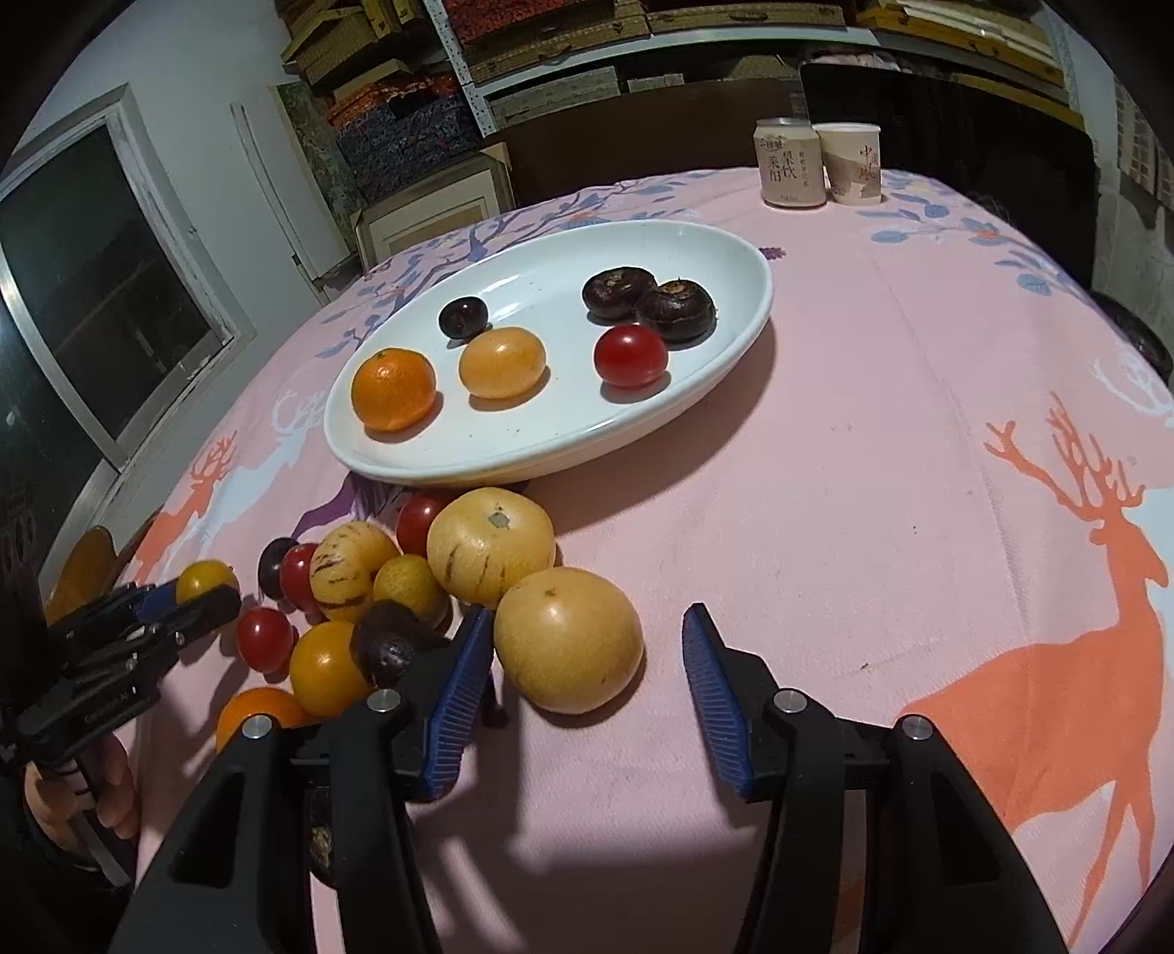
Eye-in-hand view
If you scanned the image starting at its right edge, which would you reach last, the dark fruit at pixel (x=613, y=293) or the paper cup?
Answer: The dark fruit
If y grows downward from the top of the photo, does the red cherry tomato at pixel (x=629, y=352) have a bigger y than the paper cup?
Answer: Yes
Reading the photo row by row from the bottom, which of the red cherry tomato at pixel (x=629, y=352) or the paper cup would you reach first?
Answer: The red cherry tomato
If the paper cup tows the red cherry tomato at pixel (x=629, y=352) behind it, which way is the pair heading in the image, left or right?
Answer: Right
